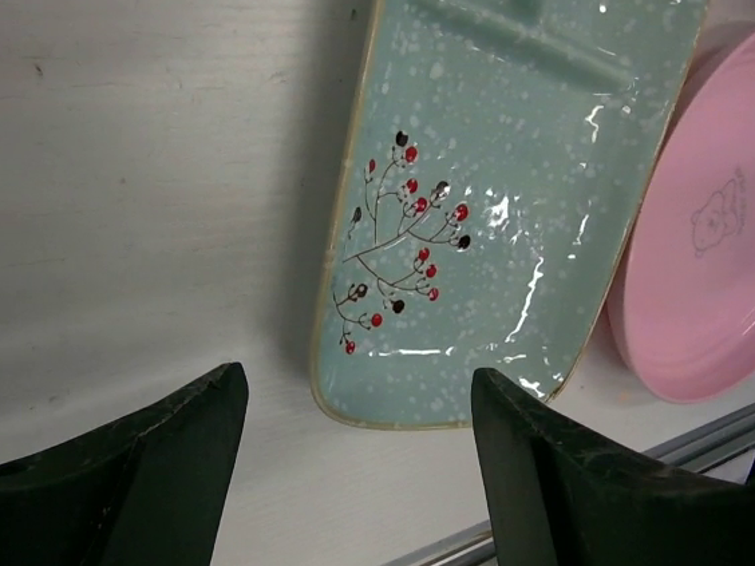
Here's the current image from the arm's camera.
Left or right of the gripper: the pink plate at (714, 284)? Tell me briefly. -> Right, no doubt.
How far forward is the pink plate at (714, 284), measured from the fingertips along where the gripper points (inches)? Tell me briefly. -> 5.1 inches ahead.
